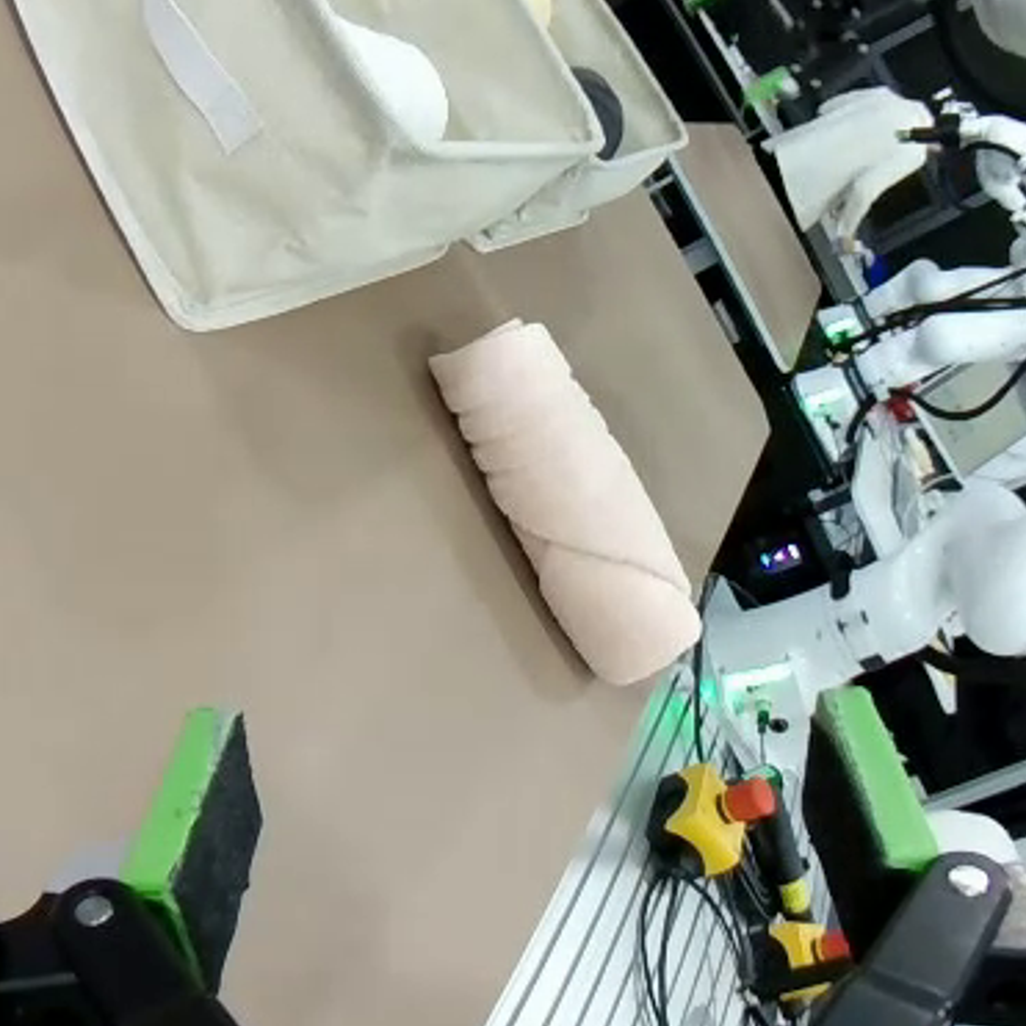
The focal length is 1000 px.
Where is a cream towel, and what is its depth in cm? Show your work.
Pixel: (576, 501)
Edges: (490, 335), (657, 669)
Apparent span = sqrt((657 - 490)^2 + (669 - 335)^2) = 373 px
True span ≈ 20.8 cm
Distance from the camera = focal length * true span / apparent span = 1000 * 20.8 / 373 = 55.8 cm
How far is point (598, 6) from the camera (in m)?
0.86
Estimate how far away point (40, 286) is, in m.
0.35
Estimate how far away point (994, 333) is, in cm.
204.2
